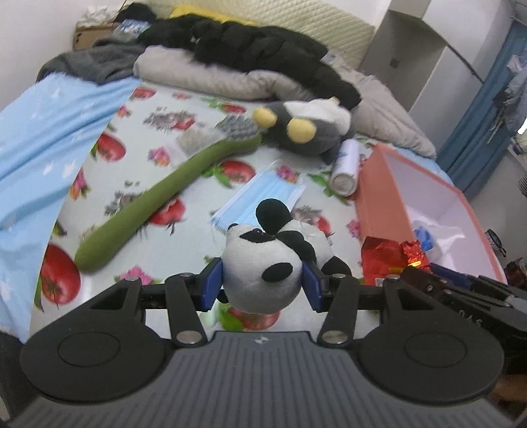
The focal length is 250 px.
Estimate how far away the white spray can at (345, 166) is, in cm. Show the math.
True span ≈ 5.9 cm
Edge pixels: (333, 164), (359, 170)
Span in pixels = √((359 - 333)² + (170 - 164)²) = 27 px
Depth = focal length · true span / span in pixels = 250 · 5.9 / 27 = 54.6 cm
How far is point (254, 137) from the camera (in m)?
0.498
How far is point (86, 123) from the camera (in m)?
0.405
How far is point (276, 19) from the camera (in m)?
1.506
